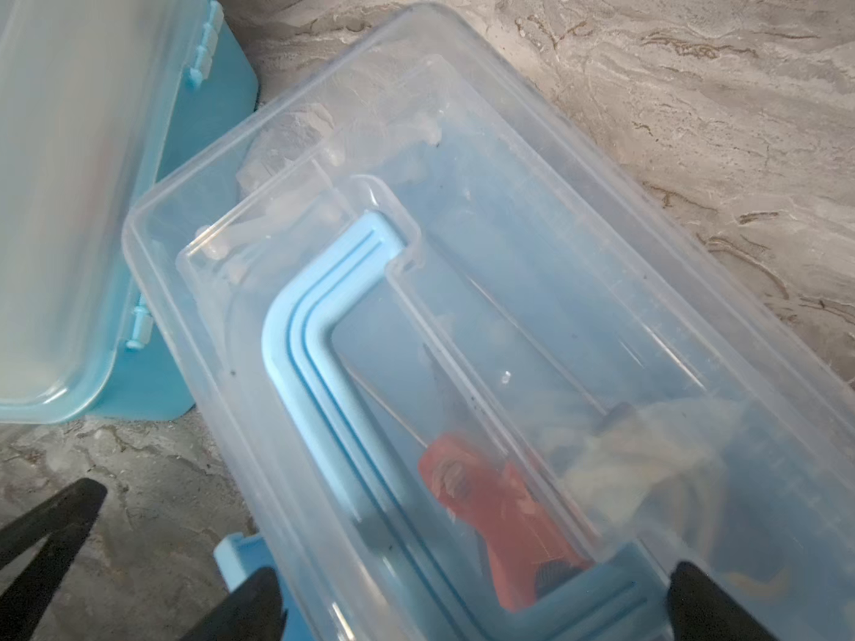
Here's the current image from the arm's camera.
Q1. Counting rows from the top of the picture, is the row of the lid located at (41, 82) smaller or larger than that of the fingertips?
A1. The row number is smaller for the lid located at (41, 82).

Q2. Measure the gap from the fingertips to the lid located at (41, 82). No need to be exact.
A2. Something like 10 in.

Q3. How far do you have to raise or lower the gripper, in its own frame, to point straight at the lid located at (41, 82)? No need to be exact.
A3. Move 4 in up.

